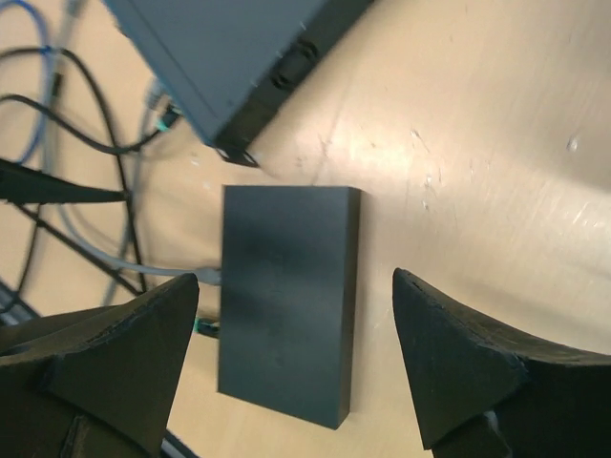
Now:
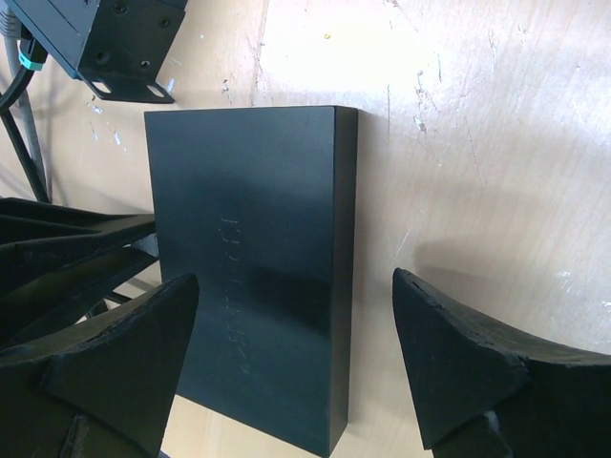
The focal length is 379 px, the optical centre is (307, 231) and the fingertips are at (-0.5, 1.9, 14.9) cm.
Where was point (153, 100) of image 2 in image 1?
[245, 163]
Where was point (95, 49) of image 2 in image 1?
[227, 131]
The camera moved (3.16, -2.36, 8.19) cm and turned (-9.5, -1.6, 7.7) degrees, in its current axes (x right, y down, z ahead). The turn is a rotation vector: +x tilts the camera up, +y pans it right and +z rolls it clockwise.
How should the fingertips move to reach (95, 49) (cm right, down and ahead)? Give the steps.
In image 1: (227, 131)
Lens distortion: small
Without the rotation = (227, 131) rotated by (9.5, 1.6, -7.7) degrees = (216, 73)
Parallax in x = 216 - 95 = 121 px
Pixels from centre = 216 - 307 = -91 px
Depth = (focal length · move right - pixels from centre · move ahead) / parallax = (379 · 3.16 - (-91) · 8.19) / 121 = (1197.64 - (-745.29)) / 121 = 1942.93 / 121 = 16.1 cm
Right of the camera ≈ -9.2 cm
Down from the camera ≈ -7.8 cm
From the fingertips = (right, down, depth) - fingertips = (-9.2, -7.8, 16.1) - (-0.5, 1.9, 14.9) = (-8.7, -9.7, 1.2) cm
Between the fingers? no
